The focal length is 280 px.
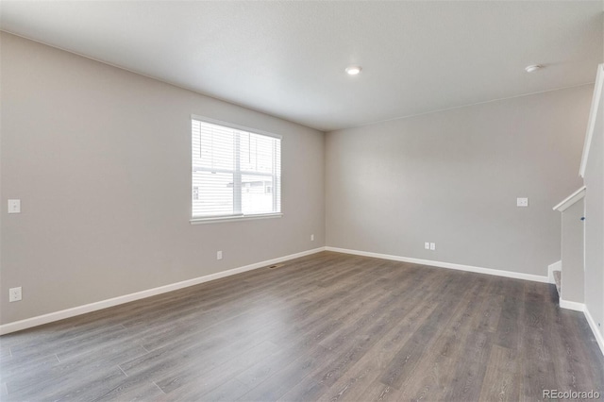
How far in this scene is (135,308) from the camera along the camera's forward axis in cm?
297

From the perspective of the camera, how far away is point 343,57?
111 inches

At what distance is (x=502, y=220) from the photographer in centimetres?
409

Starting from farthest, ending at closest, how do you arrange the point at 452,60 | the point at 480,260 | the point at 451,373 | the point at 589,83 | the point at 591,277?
the point at 480,260 → the point at 589,83 → the point at 452,60 → the point at 591,277 → the point at 451,373

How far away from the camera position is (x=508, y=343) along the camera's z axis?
2240 mm

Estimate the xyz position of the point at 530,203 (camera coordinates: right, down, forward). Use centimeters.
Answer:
(320, 3, 388)

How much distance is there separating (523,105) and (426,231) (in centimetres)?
229

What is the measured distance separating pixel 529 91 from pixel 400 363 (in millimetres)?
3947

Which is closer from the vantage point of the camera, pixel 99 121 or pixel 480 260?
pixel 99 121

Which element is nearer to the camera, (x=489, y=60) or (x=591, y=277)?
(x=591, y=277)

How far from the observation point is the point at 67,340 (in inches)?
91.0

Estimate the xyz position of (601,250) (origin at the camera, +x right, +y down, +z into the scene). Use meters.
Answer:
(2.28, 0.38, 2.11)

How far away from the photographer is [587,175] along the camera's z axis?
2.56m

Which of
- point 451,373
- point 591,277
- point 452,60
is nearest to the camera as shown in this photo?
point 451,373

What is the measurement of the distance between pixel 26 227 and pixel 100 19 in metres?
1.93

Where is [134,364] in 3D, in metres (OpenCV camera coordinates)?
(-1.19, 1.16, 1.97)

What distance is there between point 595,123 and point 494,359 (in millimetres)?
2024

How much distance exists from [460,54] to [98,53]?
359 centimetres

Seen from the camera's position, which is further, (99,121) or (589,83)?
(589,83)

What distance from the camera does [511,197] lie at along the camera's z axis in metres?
4.03

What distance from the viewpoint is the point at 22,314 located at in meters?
2.49

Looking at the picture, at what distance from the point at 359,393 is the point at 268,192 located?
362cm

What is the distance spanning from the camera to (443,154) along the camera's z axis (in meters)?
4.61
